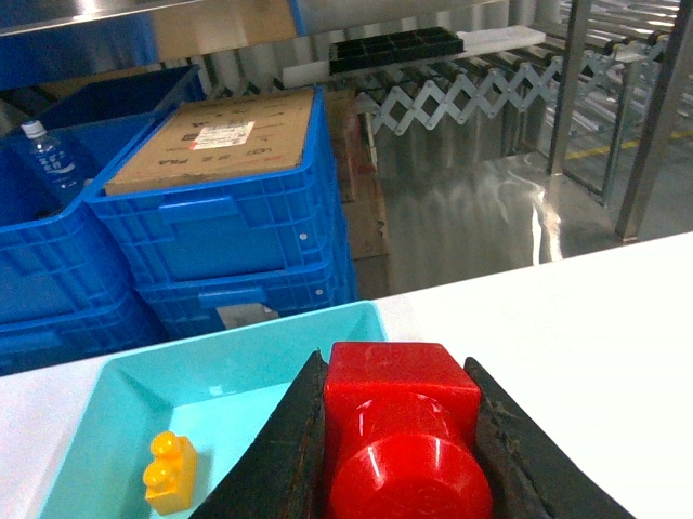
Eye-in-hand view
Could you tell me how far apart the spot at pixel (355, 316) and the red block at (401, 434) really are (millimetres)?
431 mm.

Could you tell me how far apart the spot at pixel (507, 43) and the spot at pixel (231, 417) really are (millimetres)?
1592 mm.

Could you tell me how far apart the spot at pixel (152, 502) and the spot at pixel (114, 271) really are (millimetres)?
363 mm.

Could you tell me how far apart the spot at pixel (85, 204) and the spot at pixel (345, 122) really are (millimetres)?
604 mm.

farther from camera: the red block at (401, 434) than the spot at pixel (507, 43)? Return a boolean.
False

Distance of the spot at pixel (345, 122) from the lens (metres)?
1.014 m.

